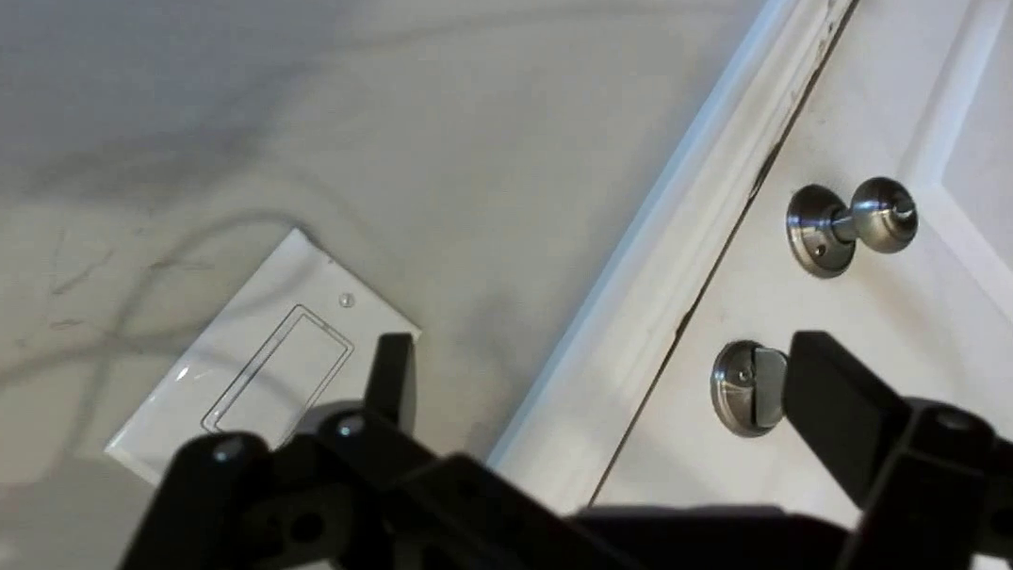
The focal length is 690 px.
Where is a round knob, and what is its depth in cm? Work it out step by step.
Position in the image: (883, 205)
Edge pixels: (877, 177), (891, 253)
Apparent size = sqrt((891 - 877)^2 + (253 - 177)^2) = 77 px
Real size ≈ 5.4 cm
Distance from the camera = focal length * real size / apparent size = 690 * 5.4 / 77 = 48.4 cm
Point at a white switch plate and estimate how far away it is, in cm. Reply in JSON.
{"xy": [276, 361], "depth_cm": 30.6}
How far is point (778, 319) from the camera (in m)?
0.46
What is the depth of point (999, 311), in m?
0.57
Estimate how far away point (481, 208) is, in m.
0.37
